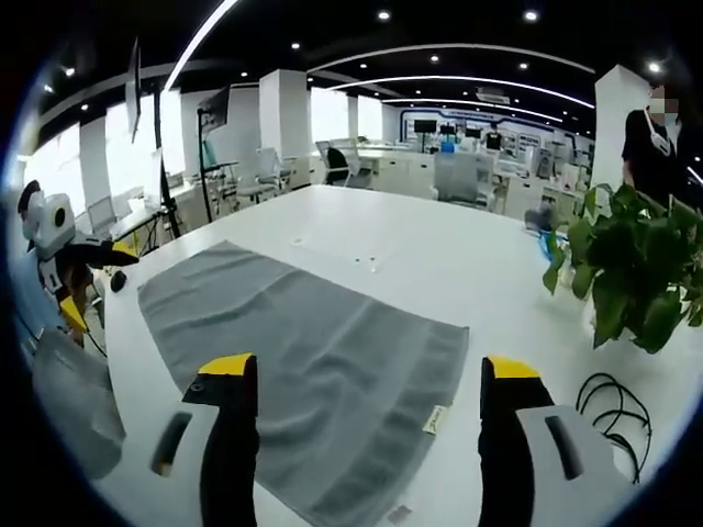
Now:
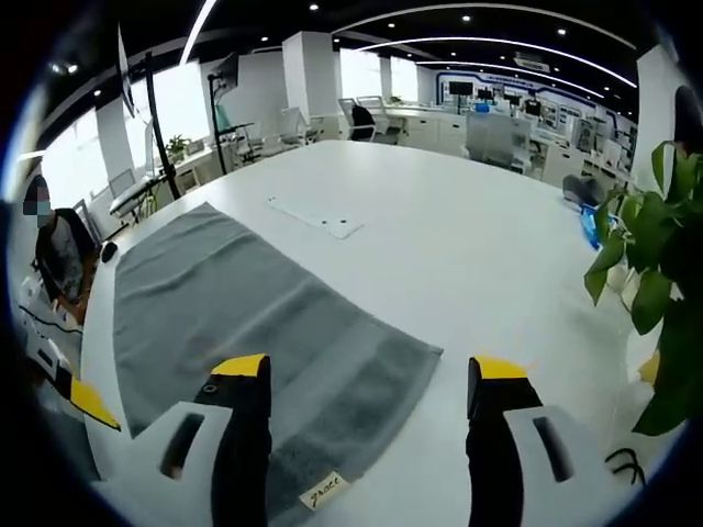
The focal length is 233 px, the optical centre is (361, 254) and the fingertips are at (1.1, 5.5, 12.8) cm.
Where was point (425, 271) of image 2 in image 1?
[442, 287]
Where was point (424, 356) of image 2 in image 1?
[459, 333]
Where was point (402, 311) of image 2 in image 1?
[437, 311]
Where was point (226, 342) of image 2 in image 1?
[324, 348]
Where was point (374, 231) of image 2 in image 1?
[398, 263]
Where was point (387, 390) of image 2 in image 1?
[445, 354]
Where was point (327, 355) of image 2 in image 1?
[404, 342]
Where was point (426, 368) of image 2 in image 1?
[462, 339]
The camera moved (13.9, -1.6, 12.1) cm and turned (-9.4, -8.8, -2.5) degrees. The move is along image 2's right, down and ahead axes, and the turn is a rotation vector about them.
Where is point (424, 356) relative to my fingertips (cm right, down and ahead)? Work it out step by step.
Same point in image 1: (459, 333)
Lens distortion: too large to triangulate
Estimated depth ≈ 19.5 cm
Right of the camera ≈ 5.8 cm
Down from the camera ≈ 9.4 cm
Offset = (right, down, depth) - fingertips = (5.8, 9.4, 19.5) - (1.1, 5.5, 12.8) = (4.7, 3.9, 6.7) cm
If I closed now, would that point be between the fingertips? no
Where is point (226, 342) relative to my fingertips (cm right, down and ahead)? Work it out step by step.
Same point in image 1: (324, 348)
Lens distortion: too large to triangulate
Estimated depth ≈ 21.4 cm
Right of the camera ≈ -15.0 cm
Down from the camera ≈ 9.7 cm
Offset = (right, down, depth) - fingertips = (-15.0, 9.7, 21.4) - (1.1, 5.5, 12.8) = (-16.1, 4.2, 8.6) cm
If I closed now, would that point be between the fingertips? no
